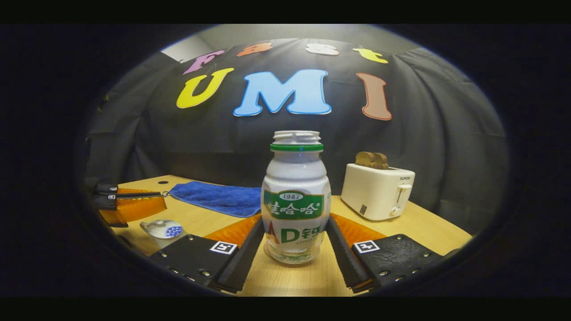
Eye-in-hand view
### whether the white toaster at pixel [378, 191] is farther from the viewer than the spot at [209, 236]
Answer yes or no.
Yes

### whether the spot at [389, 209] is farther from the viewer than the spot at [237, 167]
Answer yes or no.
No

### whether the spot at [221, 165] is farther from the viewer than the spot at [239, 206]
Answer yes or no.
Yes

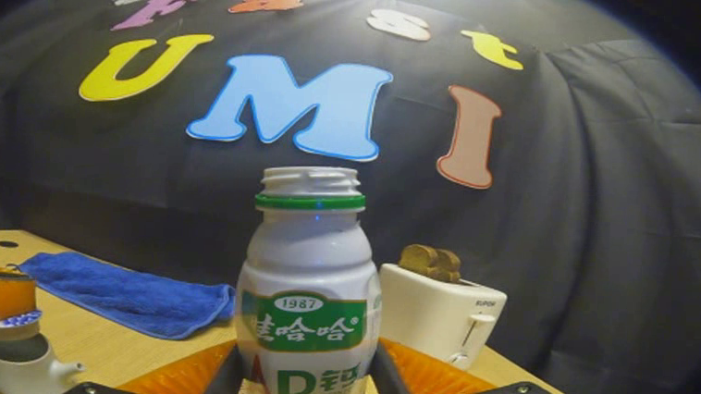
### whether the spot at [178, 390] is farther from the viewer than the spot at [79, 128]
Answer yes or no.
No

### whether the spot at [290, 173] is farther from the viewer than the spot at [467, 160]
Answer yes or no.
No

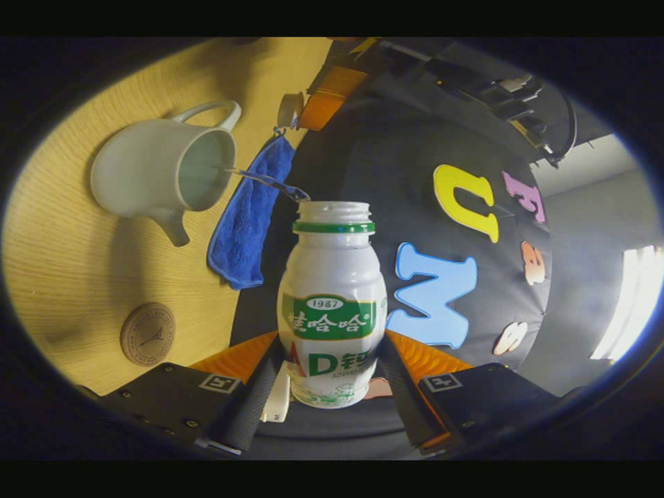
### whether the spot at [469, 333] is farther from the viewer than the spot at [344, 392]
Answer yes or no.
Yes

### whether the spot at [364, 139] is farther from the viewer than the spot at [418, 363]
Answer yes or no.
Yes

